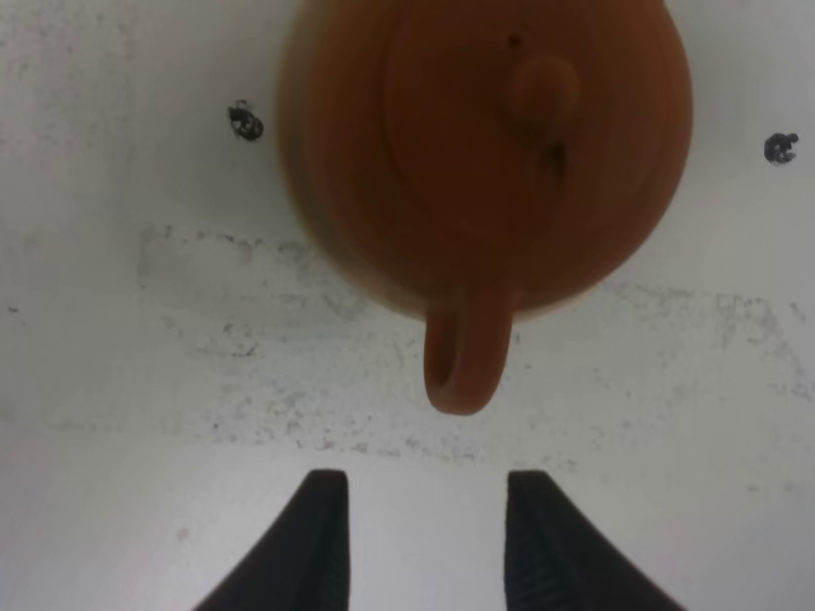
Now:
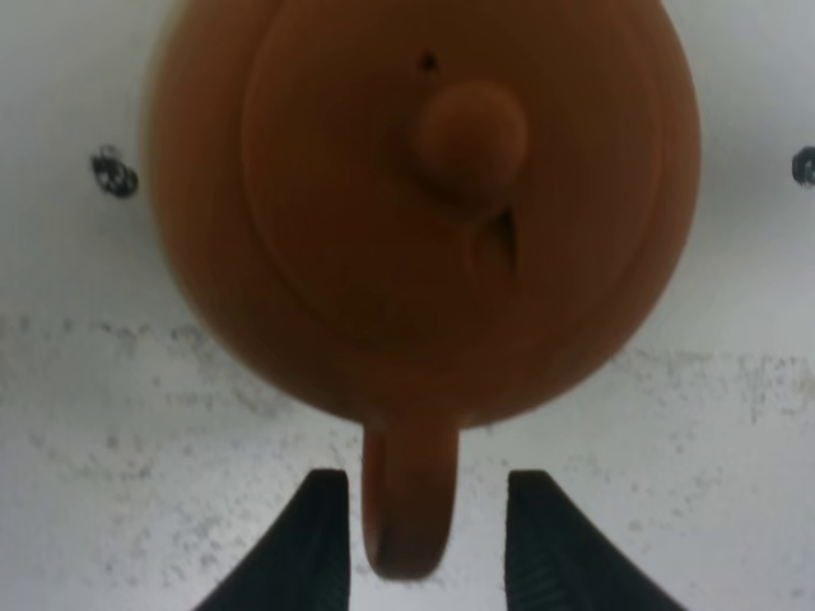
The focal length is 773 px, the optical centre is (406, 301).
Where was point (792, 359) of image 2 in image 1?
[757, 300]
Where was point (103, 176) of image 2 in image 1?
[237, 123]
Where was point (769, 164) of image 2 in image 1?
[748, 145]
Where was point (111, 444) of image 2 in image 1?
[226, 330]
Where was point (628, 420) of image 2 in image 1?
[626, 340]
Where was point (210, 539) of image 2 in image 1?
[296, 408]
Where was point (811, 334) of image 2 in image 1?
[773, 281]
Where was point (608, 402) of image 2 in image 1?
[611, 325]
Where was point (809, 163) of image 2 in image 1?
[778, 146]
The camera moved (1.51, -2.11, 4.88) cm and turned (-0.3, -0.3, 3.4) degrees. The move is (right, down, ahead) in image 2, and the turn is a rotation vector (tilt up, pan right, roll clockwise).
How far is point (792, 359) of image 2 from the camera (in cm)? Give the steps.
In image 1: (757, 300)
Lens distortion: small
With the camera's turn undone = (757, 300) rotated by (0.3, 0.3, -3.4) degrees = (761, 275)
Shift in y = 275 − 359 = -84 px
Pixels from centre = 275 − 301 = -26 px
Depth = (focal length × move down − pixels from centre × move ahead) ÷ shift = (773 × (-2.11) − (-26) × 4.88) ÷ (-84) = (-1631.03 − (-126.88)) ÷ (-84) = -1504.15 ÷ (-84) = 17.9 cm
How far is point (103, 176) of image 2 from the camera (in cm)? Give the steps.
In image 1: (237, 123)
Lens distortion: small
With the camera's turn undone = (237, 123) rotated by (0.3, 0.3, -3.4) degrees = (231, 129)
Shift in x = 231 − 103 = 128 px
Pixels from centre = 231 − 406 = -175 px
Depth = (focal length × move right − pixels from centre × move ahead) ÷ shift = (773 × 1.51 − (-175) × 4.88) ÷ 128 = (1167.23 − (-854)) ÷ 128 = 2021.23 ÷ 128 = 15.8 cm
